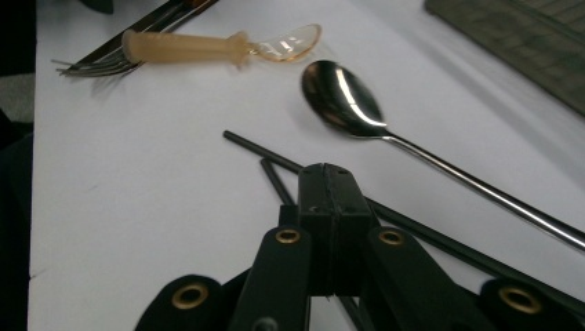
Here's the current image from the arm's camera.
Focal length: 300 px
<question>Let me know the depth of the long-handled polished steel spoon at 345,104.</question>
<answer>14.8 centimeters</answer>
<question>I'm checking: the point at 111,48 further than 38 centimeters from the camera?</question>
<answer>No</answer>
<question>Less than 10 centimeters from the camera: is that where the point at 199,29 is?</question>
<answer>No</answer>
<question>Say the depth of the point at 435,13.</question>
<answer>19.6 centimeters</answer>
